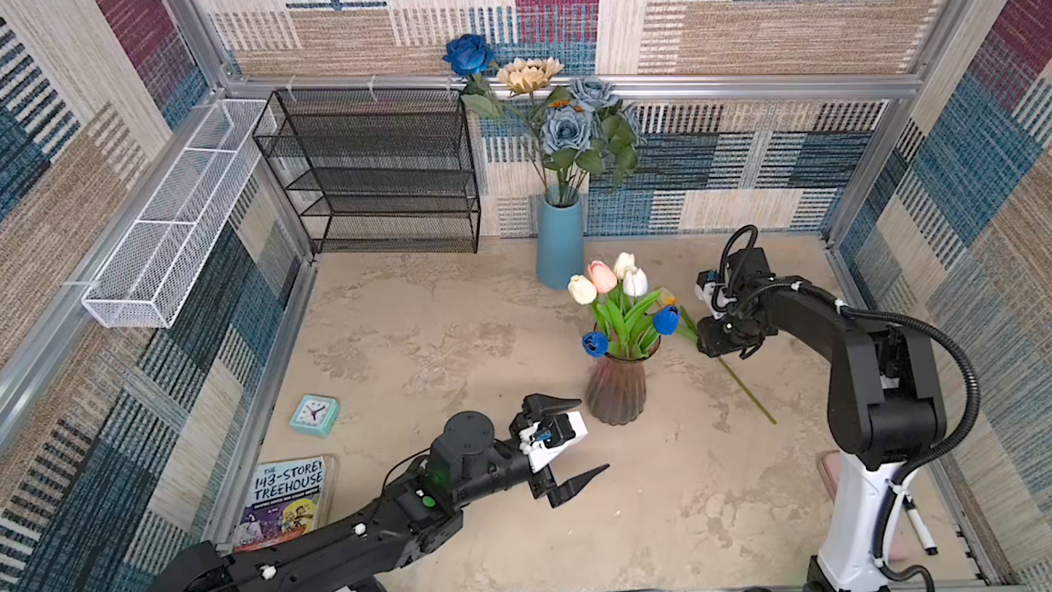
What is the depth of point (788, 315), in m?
0.719
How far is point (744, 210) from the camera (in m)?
1.249
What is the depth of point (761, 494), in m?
0.881
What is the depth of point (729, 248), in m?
0.963
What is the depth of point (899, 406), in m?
0.557
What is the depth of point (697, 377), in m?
1.022
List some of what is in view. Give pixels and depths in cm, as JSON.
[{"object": "red ribbed glass vase", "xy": [617, 390], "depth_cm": 98.6}, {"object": "blue tulip stem", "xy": [597, 344], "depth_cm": 71.4}, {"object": "pink tulip stem", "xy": [603, 275], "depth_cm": 77.1}, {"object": "black wire shelf rack", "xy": [367, 169], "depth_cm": 113.0}]
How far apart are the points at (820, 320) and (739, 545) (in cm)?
39.2
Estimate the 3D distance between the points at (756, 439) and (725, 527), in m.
0.168
